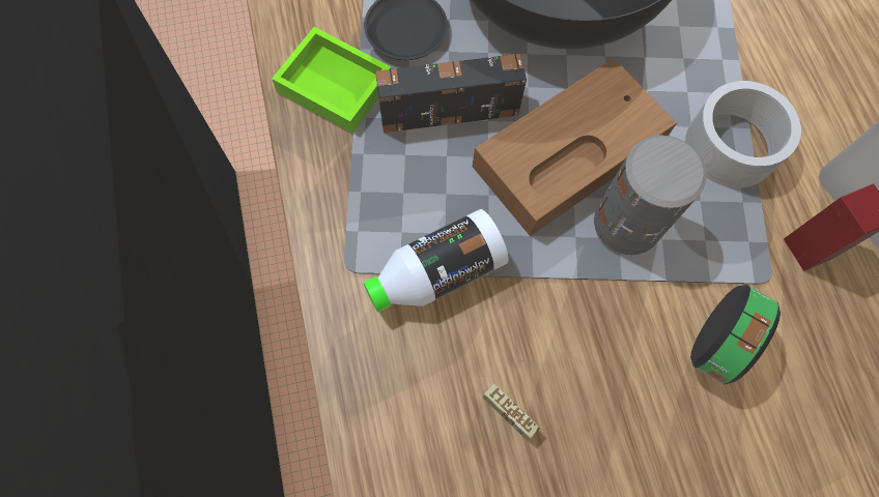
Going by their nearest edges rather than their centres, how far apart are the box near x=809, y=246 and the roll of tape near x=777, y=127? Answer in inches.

2.4

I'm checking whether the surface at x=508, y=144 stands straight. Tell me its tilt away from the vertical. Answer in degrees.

90

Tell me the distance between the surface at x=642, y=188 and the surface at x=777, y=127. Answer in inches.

9.1

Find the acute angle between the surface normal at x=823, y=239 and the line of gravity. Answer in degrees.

90

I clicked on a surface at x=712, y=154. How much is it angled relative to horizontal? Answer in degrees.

90

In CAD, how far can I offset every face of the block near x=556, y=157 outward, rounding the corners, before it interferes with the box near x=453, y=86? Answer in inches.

0.7

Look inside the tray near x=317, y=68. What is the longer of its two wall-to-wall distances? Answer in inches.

3.3

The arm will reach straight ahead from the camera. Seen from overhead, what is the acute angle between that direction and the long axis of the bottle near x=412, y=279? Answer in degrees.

60

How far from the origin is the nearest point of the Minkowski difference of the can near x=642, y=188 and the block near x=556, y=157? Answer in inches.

0.5

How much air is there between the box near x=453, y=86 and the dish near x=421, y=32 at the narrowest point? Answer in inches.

1.8

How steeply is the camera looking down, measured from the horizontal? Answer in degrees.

70

